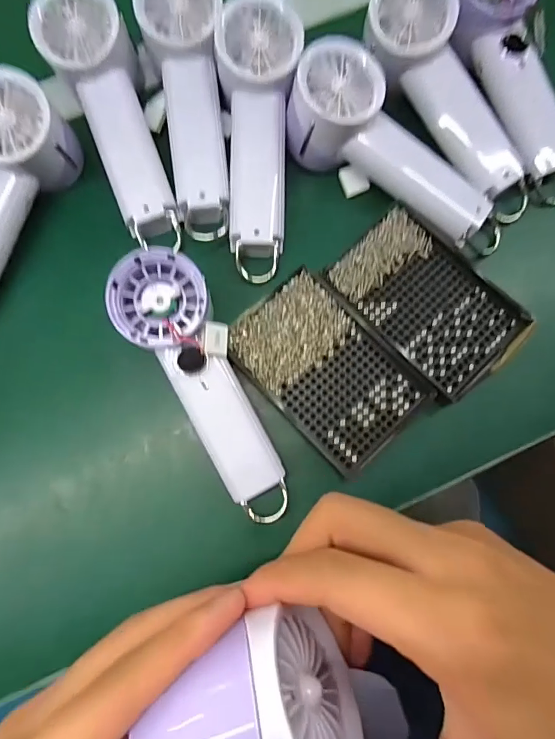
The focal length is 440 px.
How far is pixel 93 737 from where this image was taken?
5.40 inches

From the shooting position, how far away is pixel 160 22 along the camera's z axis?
316 mm

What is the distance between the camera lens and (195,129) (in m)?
0.335

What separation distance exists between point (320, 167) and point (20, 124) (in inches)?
8.69

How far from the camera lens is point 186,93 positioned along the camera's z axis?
0.335 m

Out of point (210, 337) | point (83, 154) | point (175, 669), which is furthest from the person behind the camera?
point (83, 154)

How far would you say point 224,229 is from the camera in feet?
1.099

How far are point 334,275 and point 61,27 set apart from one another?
0.266 metres

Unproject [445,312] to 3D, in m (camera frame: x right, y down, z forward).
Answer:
(0.126, -0.043, 0.329)

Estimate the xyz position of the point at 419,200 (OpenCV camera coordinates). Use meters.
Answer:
(0.106, -0.126, 0.325)

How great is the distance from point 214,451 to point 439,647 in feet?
0.656

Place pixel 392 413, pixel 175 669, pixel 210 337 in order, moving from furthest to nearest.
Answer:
pixel 392 413 → pixel 210 337 → pixel 175 669

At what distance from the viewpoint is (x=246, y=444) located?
0.301 m

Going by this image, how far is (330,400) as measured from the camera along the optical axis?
32.1 centimetres

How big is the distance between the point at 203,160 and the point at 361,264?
0.145 m

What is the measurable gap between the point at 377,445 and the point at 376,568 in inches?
6.82

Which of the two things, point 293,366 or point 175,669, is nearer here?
point 175,669

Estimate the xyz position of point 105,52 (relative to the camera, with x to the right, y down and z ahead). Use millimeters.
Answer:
(-125, -231, 316)

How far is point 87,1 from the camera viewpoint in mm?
313

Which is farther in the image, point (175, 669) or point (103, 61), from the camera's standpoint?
point (103, 61)

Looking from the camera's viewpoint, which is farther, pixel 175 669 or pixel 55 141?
pixel 55 141

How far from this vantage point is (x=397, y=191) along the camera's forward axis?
1.080 feet
